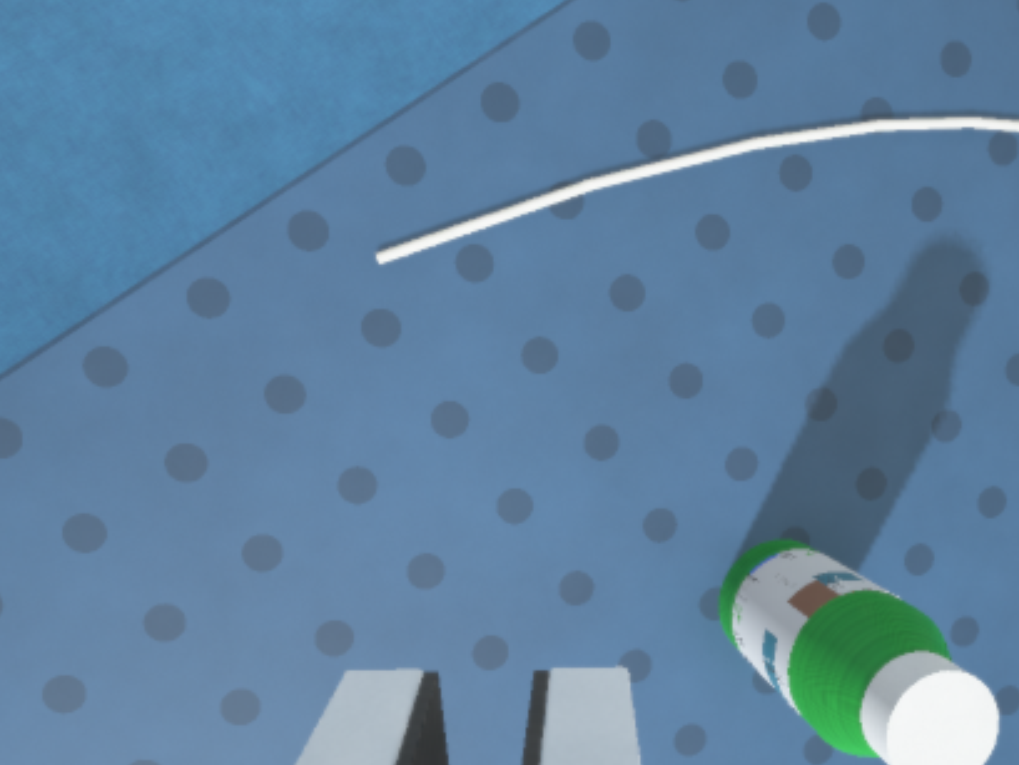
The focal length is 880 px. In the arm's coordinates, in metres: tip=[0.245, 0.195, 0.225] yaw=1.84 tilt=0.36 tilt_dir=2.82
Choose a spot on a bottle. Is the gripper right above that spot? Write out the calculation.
Bottle: pixel (858, 664)
Spot straight below the gripper: (453, 465)
Error right in the picture ≈ 0.099 m
Error up in the picture ≈ -0.043 m
Picture right, in the arm's axes = (cos(yaw), sin(yaw)) = (cos(1.84), sin(1.84)) = (-0.266, 0.964)
Picture up, in the arm's axes = (-sin(yaw), cos(yaw)) = (-0.964, -0.266)
Move = error right × picture right + error up × picture up = 0.099 × (-0.266, 0.964) + (-0.043) × (-0.964, -0.266) = (0.015, 0.107) m
Target = tip + move = (0.245, 0.195) + (0.015, 0.107) = (0.260, 0.302) m
Distance to move = √(0.015² + 0.107²) = 0.108 m
Lined up (within 0.02 m)? 0.108 ≥ 0.02, so no
